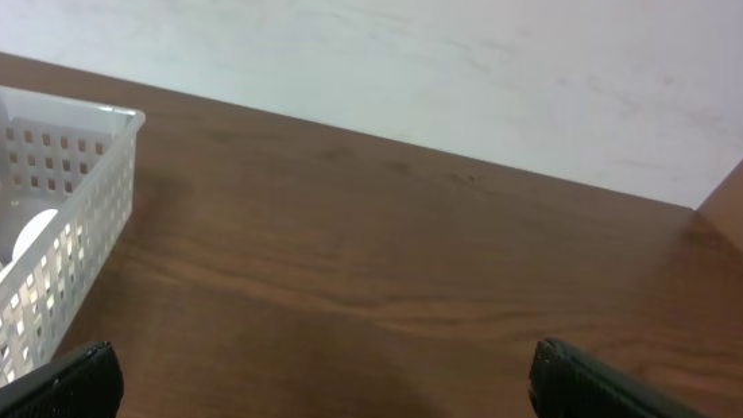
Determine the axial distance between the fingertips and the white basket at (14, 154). 0.255 m.
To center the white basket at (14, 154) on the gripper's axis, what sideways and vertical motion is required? Move 0.239 m left and 0.027 m down.
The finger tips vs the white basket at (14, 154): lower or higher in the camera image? In the camera image, the finger tips appear lower than the white basket at (14, 154).
